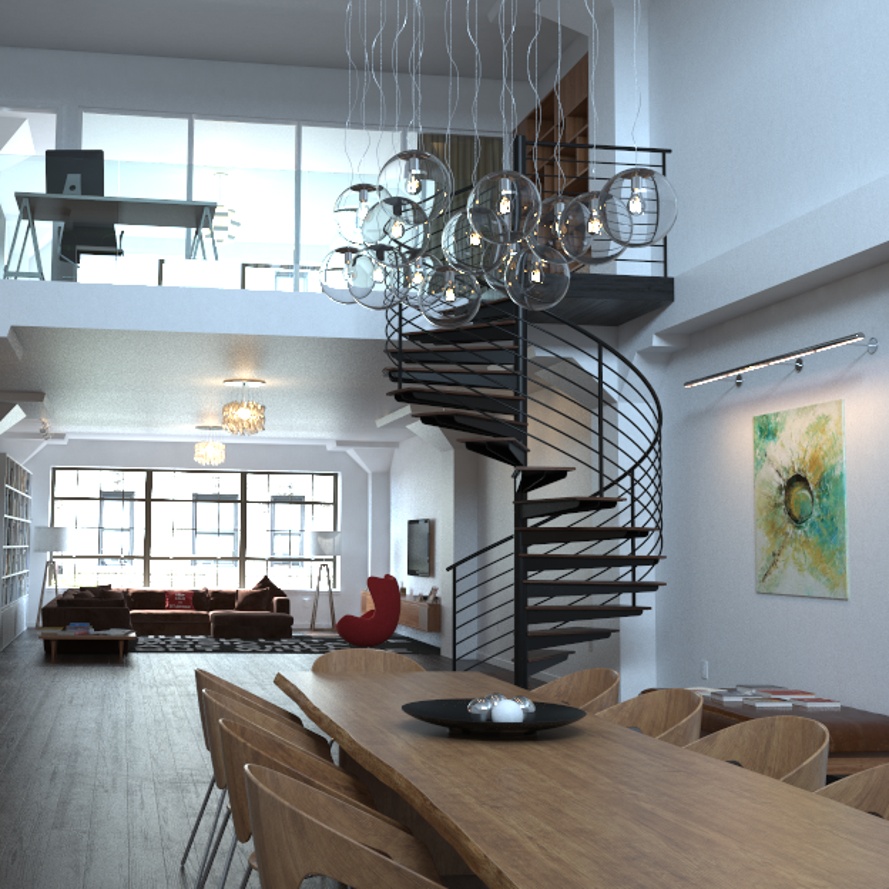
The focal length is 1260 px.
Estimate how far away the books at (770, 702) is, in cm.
732.9
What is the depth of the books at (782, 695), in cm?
767.0
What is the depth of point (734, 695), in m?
7.56
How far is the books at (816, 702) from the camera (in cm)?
734.3
